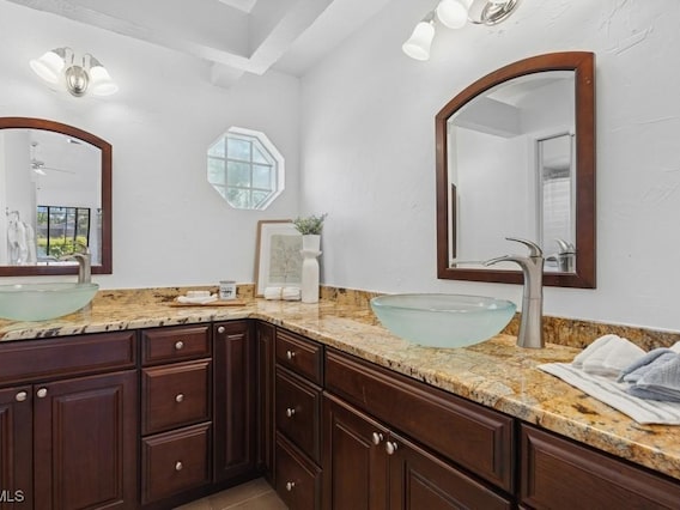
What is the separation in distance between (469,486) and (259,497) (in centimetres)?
134

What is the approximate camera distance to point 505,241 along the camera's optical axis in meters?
1.45

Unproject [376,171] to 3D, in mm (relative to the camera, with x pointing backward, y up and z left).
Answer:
(-2032, 462, -200)

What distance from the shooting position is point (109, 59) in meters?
2.03

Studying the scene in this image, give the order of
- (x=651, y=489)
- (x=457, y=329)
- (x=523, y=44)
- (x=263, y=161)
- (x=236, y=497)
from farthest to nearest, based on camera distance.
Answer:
(x=263, y=161) → (x=236, y=497) → (x=523, y=44) → (x=457, y=329) → (x=651, y=489)

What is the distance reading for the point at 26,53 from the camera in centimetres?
180

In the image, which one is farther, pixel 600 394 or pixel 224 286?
pixel 224 286

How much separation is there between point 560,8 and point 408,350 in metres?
1.27

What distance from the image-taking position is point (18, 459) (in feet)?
4.41

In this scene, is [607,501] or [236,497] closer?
[607,501]

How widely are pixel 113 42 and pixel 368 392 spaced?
7.66 ft

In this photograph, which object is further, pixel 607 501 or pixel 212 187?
pixel 212 187

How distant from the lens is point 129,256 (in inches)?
82.0

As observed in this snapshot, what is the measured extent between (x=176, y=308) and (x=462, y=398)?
5.28ft

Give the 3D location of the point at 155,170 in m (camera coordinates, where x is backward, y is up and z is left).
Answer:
(-2.17, 0.51, 1.13)

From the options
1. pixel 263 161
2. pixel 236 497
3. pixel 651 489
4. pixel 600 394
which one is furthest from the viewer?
pixel 263 161

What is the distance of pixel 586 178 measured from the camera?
3.94 feet

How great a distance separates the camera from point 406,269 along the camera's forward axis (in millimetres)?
1860

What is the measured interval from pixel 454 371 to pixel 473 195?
2.82ft

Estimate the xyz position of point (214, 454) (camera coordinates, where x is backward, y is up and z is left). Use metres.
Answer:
(-1.76, -0.98, 0.62)

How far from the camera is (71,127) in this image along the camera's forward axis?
191cm

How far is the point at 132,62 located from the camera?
2.09m

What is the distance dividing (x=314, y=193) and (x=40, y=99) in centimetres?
161
